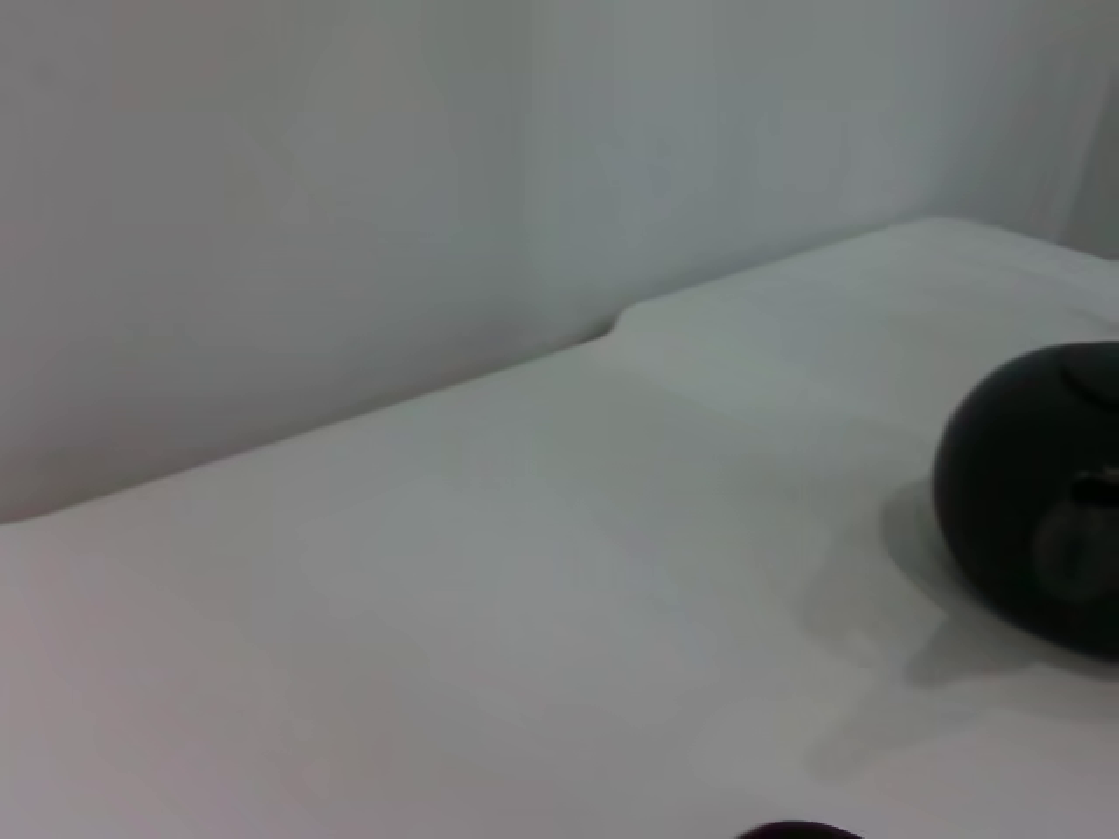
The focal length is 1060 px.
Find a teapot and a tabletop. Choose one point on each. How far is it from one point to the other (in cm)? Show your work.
Teapot: pixel (1032, 499), depth ≈ 35.2 cm
Tabletop: pixel (439, 579), depth ≈ 38.7 cm
Offset in the image plane ≈ 20.1 cm
Depth offset = 38.7 − 35.2 = 3.5 cm
Straight-line distance = √(offset in the image plane² + depth offset²) = √(20.1² + 3.5²) = 20.4 cm
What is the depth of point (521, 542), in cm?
41.2
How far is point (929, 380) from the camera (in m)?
0.58
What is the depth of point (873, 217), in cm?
78.9
